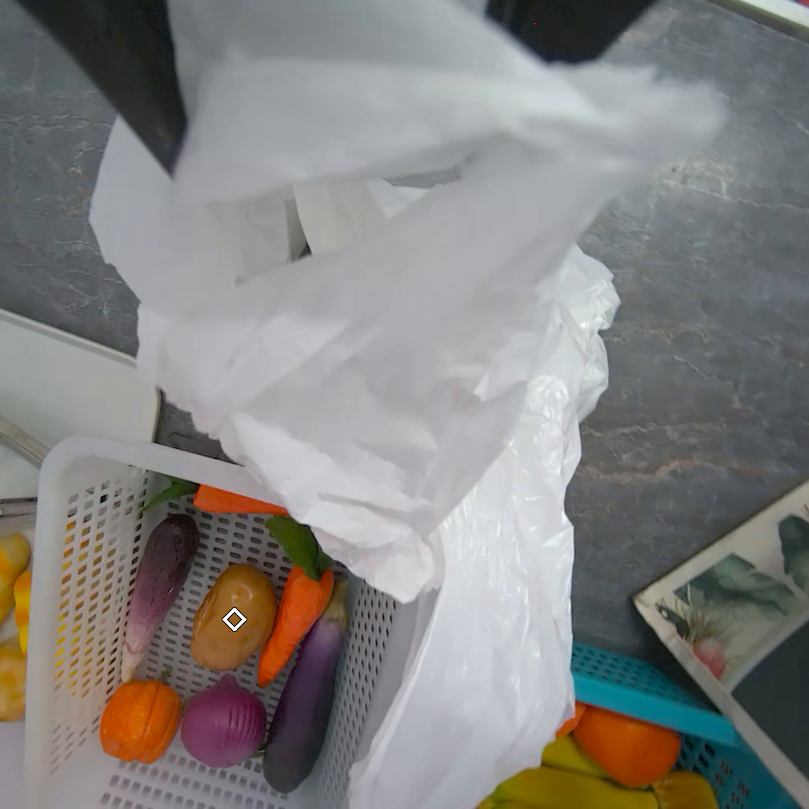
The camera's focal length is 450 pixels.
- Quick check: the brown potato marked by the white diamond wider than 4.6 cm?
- yes
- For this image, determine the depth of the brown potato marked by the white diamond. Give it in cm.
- Looks like 36.7 cm.
